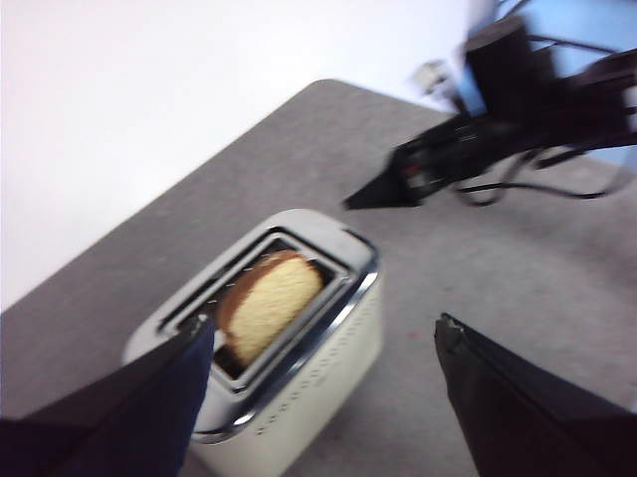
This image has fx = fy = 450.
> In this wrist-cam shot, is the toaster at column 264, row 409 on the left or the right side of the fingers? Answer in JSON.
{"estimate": "left"}
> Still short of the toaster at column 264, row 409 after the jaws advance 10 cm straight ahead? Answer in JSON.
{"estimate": true}
